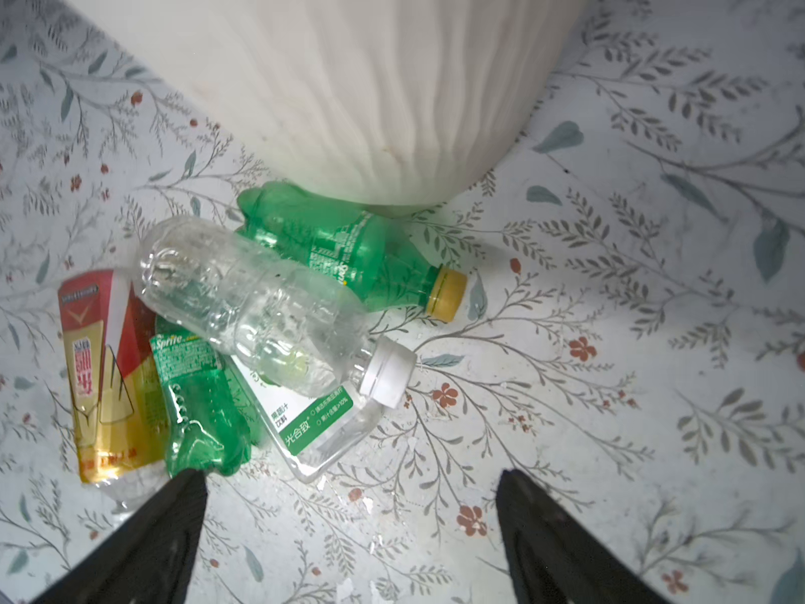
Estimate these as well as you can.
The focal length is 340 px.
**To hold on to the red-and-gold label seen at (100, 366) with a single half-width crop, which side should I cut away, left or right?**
right

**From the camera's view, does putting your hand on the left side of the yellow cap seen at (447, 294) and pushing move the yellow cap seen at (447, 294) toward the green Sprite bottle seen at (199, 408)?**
no

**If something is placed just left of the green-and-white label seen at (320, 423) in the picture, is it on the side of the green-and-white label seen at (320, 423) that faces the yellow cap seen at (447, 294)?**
no

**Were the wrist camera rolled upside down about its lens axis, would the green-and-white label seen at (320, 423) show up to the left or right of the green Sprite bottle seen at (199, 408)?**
left

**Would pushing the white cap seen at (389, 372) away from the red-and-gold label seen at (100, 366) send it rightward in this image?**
yes

